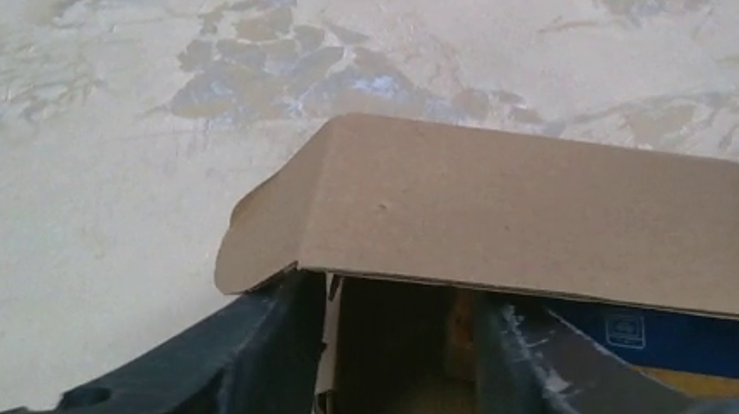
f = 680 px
* **distance, fingertips to the plain brown cardboard paper box near (408, 209):** 2.7cm.
